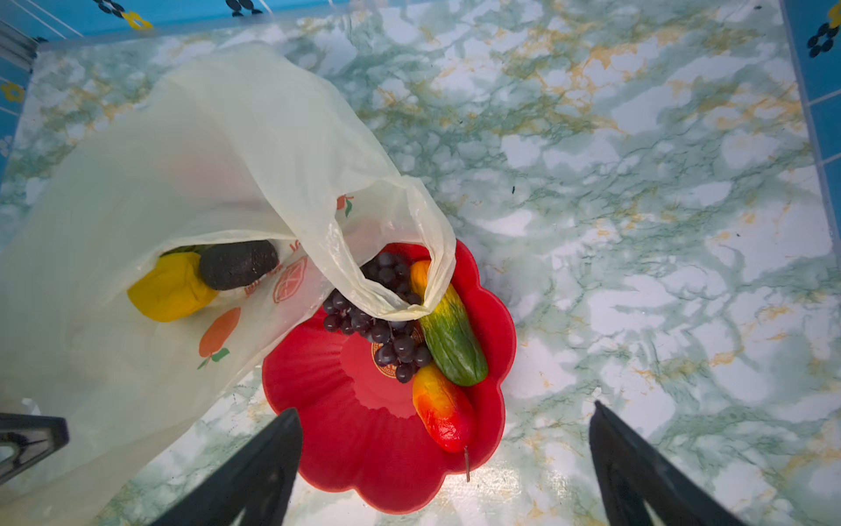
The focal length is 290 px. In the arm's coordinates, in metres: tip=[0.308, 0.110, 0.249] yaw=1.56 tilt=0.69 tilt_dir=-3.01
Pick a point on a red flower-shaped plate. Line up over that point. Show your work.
Red flower-shaped plate: pixel (372, 452)
Where the gripper would land: (463, 359)
Offset right in the image: about -0.095 m
Offset up in the image: about -0.088 m
Image right, in the arm's axes = (cos(yaw), sin(yaw)) = (cos(1.56), sin(1.56)) = (0.011, 1.000)
Image up, in the arm's axes = (-sin(yaw), cos(yaw)) = (-1.000, 0.011)
Move = offset right * image right + offset up * image up = -0.095 * (0.011, 1.000) + (-0.088) * (-1.000, 0.011) = (0.087, -0.096) m
Target = tip + move = (0.308, 0.110) + (0.087, -0.096) = (0.395, 0.014) m
Distance to move = sqrt(0.087^2 + (-0.096)^2) = 0.130 m
Lined up before the move (within 0.02 m)? 0.130 >= 0.02, so no
